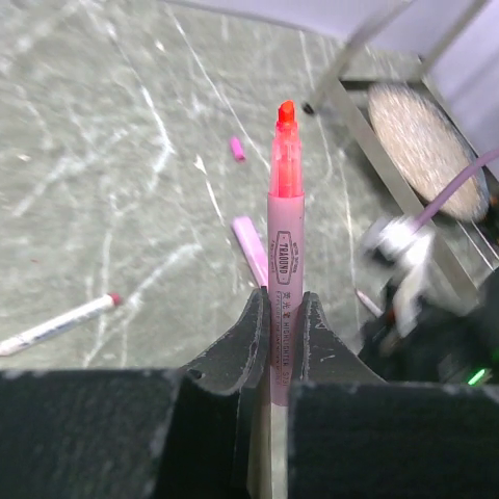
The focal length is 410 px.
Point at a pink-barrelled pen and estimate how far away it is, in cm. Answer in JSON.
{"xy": [285, 234], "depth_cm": 11.8}
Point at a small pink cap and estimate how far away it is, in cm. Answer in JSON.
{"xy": [237, 149], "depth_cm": 52.2}
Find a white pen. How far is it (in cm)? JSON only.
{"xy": [50, 327], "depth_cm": 33.6}
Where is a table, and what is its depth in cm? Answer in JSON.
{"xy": [71, 125], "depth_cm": 43.4}
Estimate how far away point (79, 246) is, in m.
0.381
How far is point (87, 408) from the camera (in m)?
0.032
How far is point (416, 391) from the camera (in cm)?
3.3
